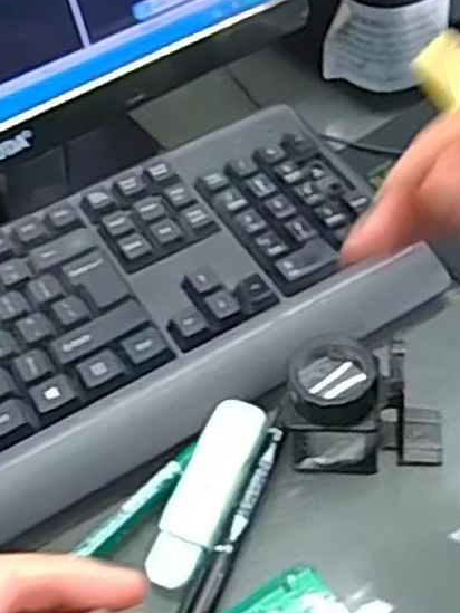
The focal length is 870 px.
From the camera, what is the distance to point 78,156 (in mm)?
546

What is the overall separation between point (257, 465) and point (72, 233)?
163mm

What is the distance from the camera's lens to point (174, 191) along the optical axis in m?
0.482

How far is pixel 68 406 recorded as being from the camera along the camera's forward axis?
1.343ft

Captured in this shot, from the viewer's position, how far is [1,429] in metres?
0.399

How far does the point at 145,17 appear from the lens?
47.6 cm

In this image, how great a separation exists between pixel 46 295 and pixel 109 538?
12.7 centimetres

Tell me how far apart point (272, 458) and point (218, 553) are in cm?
5.1

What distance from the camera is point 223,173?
1.605 ft

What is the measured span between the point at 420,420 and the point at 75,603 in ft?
0.707

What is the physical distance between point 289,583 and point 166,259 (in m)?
0.187

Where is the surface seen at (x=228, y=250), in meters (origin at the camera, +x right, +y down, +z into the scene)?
(-0.001, -0.030, 0.457)

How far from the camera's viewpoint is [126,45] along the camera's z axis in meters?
0.481

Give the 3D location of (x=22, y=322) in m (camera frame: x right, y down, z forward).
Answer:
(-0.101, 0.007, 0.432)

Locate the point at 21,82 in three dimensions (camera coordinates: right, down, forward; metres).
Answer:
(-0.111, -0.120, 0.462)

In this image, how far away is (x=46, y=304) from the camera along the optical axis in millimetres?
436

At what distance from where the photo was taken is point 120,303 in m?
0.439
